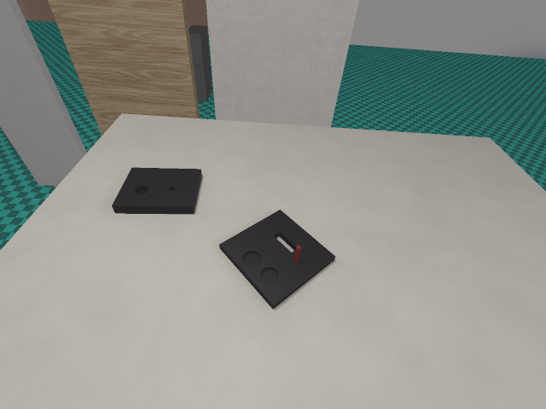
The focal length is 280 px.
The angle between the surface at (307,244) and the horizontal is 0°.
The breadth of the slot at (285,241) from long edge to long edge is 10 mm.
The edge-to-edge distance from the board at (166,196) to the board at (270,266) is 71 mm.
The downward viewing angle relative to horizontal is 44°.
